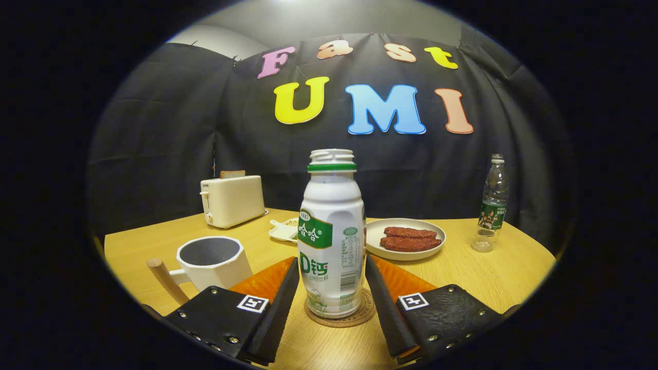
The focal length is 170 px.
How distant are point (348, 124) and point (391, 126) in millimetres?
204

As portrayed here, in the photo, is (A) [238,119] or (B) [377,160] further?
(A) [238,119]

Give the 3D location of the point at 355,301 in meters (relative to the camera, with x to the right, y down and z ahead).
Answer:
(0.021, 0.120, 0.126)

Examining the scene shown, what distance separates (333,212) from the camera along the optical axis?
10.8 centimetres

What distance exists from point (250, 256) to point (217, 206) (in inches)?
10.93

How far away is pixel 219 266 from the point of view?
0.336 ft

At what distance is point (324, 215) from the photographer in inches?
4.24

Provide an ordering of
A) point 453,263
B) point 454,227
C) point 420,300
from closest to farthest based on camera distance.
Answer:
1. point 420,300
2. point 453,263
3. point 454,227

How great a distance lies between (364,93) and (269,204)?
84.3 centimetres

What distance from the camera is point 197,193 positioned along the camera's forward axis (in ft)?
2.845

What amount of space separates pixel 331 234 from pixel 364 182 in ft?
2.145

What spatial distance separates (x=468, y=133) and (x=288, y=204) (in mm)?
1031

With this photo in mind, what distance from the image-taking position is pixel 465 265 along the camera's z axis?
0.200 m

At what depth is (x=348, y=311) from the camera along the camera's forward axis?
0.398ft

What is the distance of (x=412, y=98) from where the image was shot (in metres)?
0.638

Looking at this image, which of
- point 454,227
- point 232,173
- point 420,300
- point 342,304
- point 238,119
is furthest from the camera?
point 238,119

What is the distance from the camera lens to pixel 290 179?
0.838 meters

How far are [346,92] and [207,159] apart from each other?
1.015 m

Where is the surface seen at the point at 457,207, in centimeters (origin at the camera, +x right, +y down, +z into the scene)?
(59.0, 8.9, 64.3)

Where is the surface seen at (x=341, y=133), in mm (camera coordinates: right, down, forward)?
(35, -309, 745)

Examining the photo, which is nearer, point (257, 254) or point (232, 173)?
point (257, 254)

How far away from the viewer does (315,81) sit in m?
0.747

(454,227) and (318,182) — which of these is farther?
(454,227)
